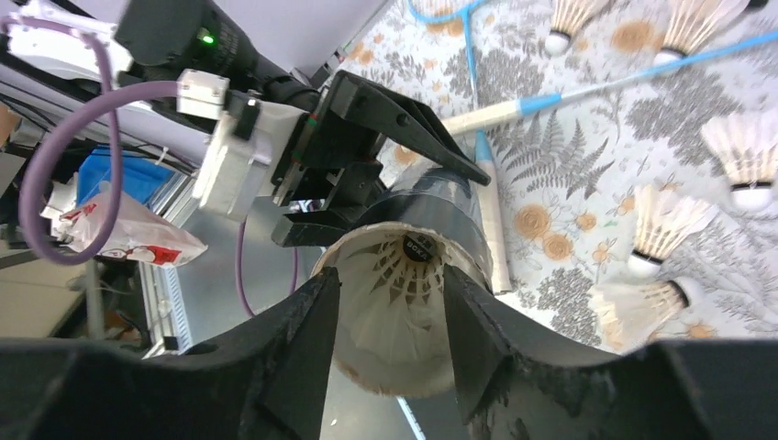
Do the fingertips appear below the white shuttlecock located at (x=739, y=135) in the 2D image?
yes

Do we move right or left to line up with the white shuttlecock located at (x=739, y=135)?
right

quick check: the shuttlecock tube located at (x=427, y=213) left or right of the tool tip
right

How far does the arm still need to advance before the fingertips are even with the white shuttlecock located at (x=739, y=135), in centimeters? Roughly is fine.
approx. 18 centimeters

